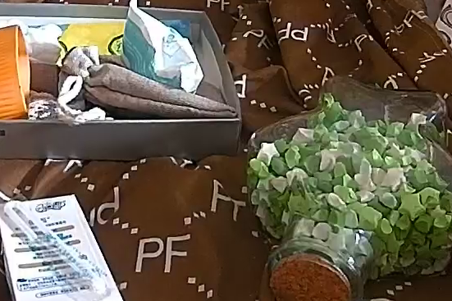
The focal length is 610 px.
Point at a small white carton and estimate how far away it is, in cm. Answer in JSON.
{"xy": [64, 278], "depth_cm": 30.7}
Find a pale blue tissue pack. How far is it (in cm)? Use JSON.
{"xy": [162, 57], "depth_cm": 46.3}
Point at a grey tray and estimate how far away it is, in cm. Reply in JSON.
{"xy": [15, 144], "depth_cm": 43.2}
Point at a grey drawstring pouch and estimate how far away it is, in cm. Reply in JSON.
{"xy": [138, 89], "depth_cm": 44.3}
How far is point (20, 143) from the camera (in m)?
0.43
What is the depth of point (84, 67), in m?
0.46
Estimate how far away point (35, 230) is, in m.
0.35
